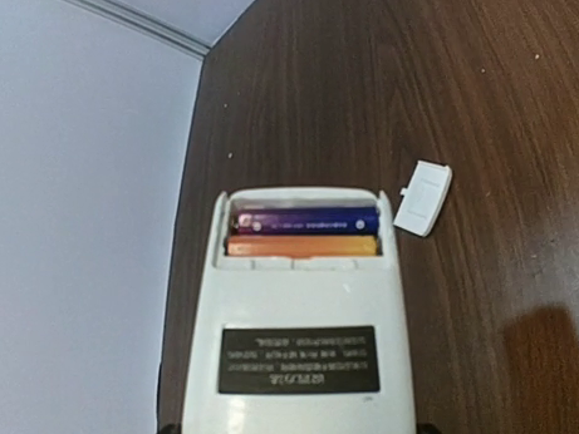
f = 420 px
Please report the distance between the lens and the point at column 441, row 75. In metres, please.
About 0.295 metres.
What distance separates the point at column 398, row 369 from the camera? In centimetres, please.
I'd say 9.1 centimetres.
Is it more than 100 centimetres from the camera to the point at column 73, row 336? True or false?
False
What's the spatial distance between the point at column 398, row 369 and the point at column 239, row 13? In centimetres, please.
Straight line: 81.7 centimetres.
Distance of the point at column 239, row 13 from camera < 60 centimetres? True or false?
False
